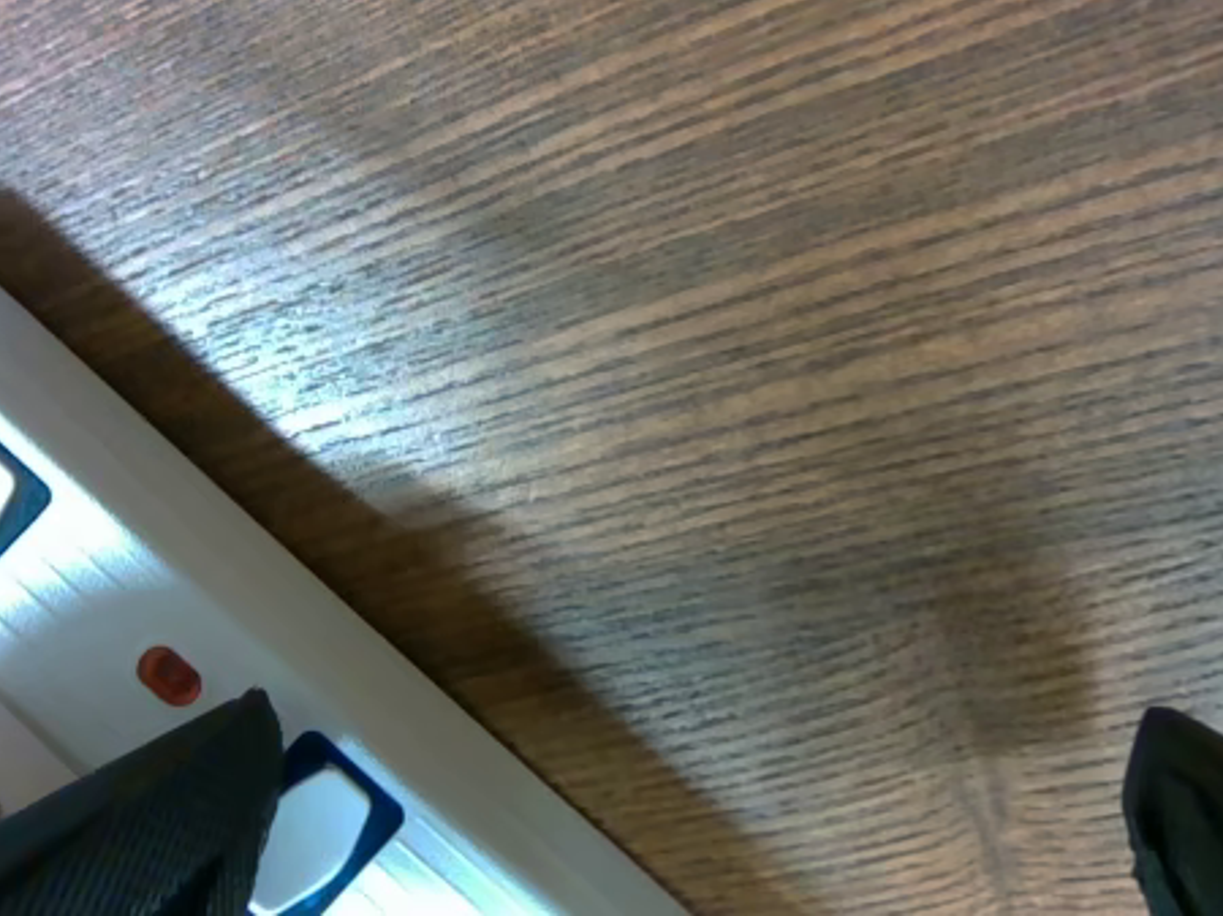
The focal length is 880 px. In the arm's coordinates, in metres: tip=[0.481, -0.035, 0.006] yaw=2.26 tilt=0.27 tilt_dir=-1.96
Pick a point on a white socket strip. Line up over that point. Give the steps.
White socket strip: pixel (142, 566)
Where the gripper would land: (718, 679)
Gap right in the image ≈ -0.062 m
Gap up in the image ≈ 0.017 m
Image right, in the arm's axes = (cos(yaw), sin(yaw)) = (cos(2.26), sin(2.26)) = (-0.636, 0.772)
Image up, in the arm's axes = (-sin(yaw), cos(yaw)) = (-0.772, -0.636)
Move = gap right × image right + gap up × image up = -0.062 × (-0.636, 0.772) + 0.017 × (-0.772, -0.636) = (0.026, -0.059) m
New position = tip + move = (0.481, -0.035) + (0.026, -0.059) = (0.507, -0.094) m
Distance to move = √(0.026² + (-0.059)²) = 0.064 m
Already lined up (within 0.02 m)? 0.064 ≥ 0.02, so no
